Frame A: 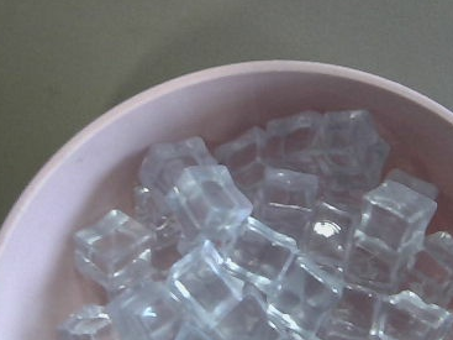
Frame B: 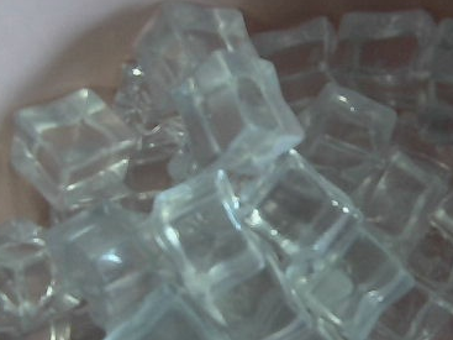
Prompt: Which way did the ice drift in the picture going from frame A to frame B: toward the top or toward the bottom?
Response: toward the top

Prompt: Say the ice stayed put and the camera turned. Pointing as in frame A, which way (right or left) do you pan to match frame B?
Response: left

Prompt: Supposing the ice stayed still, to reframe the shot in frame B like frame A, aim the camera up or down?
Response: up

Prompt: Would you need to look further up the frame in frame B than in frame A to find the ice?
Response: yes

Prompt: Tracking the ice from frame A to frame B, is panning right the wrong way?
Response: no

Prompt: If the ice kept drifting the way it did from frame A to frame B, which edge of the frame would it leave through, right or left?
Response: right

